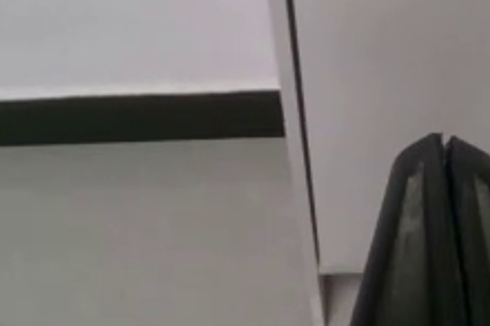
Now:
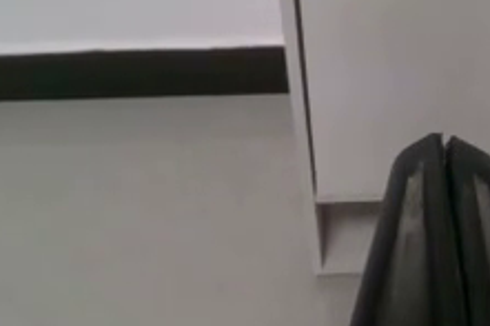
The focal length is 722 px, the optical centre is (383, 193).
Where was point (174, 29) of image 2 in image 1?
[166, 75]
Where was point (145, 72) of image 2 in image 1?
[136, 117]
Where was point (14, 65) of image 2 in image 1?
out of view
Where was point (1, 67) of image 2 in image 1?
out of view
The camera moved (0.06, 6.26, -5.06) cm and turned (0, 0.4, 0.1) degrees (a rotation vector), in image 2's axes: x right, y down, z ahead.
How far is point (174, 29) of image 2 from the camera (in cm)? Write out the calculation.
Match in image 1: (166, 75)
Lens distortion: small
Corrected for the turn = (166, 75) rotated by (0, -0.4, -0.1) degrees = (160, 75)
Disparity in y = 75 − 29 = 46 px
Pixels from centre = 75 − 193 = -118 px
Depth = (focal length × move down − pixels from centre × move ahead) ÷ disparity = (722 × 6.26 − (-118) × (-5.06)) ÷ 46 = (4519.72 − 597.08) ÷ 46 = 3922.64 ÷ 46 = 85.3 cm
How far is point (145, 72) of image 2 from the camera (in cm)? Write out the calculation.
Match in image 1: (136, 117)
Lens distortion: small
Corrected for the turn = (136, 117) rotated by (0, -0.4, -0.1) degrees = (130, 117)
Disparity in y = 117 − 72 = 45 px
Pixels from centre = 117 − 193 = -76 px
Depth = (focal length × move down − pixels from centre × move ahead) ÷ disparity = (722 × 6.26 − (-76) × (-5.06)) ÷ 45 = (4519.72 − 384.56) ÷ 45 = 4135.16 ÷ 45 = 91.9 cm
